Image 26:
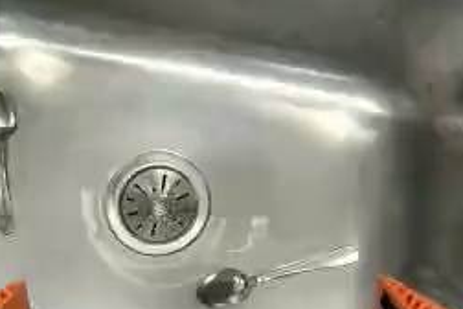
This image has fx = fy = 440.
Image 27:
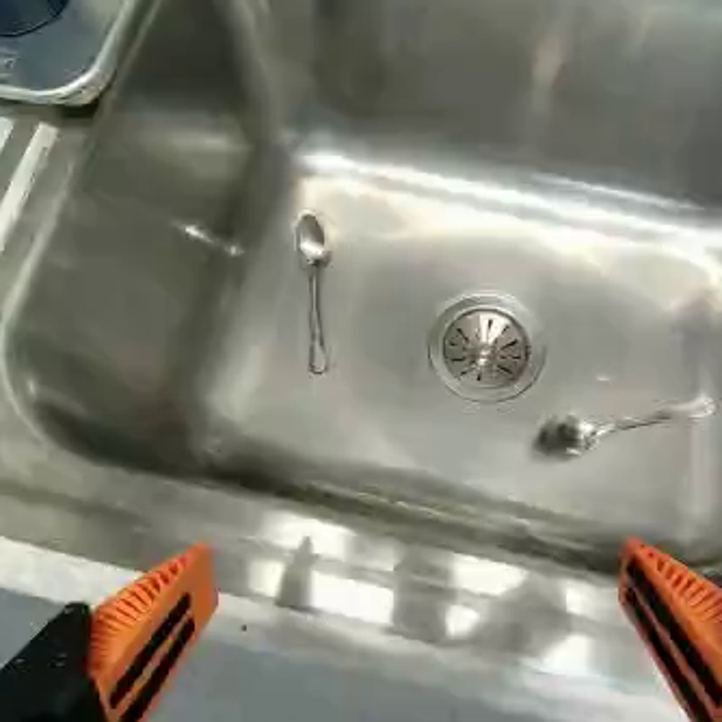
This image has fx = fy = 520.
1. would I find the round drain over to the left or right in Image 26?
left
